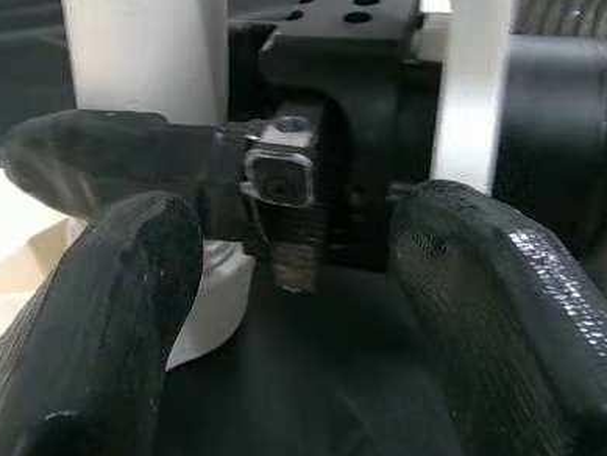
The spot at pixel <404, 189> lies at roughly 11 centimetres from the camera.
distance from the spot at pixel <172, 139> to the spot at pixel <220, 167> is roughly 1 centimetre
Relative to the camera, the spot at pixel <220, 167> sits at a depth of 10 centimetres.
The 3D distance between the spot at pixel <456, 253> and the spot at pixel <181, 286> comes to 5 centimetres.
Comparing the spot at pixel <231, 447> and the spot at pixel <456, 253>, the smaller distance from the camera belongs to the spot at pixel <456, 253>.
